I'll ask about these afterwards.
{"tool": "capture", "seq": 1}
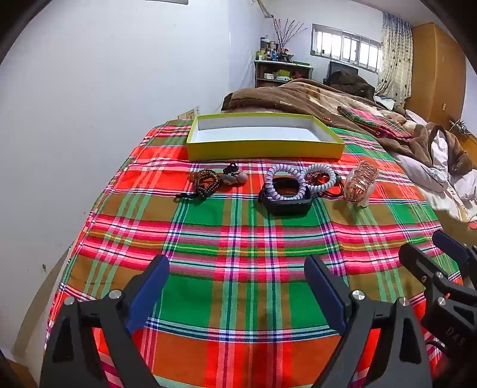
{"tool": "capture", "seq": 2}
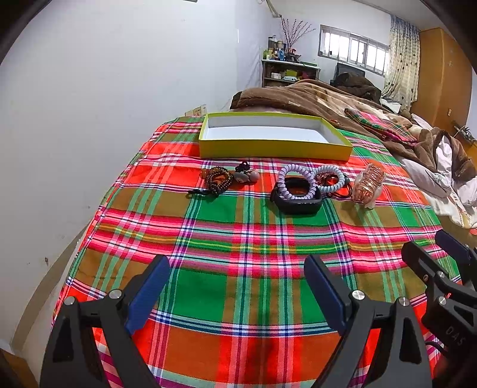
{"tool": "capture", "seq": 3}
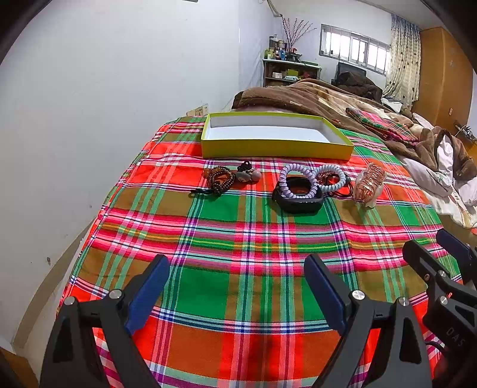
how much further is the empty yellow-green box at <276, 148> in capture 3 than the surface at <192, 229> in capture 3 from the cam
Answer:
91 mm
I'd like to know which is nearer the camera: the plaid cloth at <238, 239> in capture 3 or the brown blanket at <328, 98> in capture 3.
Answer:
the plaid cloth
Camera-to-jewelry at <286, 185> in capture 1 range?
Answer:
230 mm
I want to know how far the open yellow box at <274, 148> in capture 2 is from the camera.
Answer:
281 mm
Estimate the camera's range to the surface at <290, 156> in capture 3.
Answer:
293 mm
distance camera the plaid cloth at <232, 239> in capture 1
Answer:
182 mm
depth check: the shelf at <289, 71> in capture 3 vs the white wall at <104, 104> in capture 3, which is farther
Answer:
the shelf
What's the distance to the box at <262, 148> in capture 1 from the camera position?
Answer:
276 mm
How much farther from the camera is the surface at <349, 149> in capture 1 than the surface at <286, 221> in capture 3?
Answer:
129 mm
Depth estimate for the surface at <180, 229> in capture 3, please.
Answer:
193 mm
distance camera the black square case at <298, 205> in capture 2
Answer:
198 mm
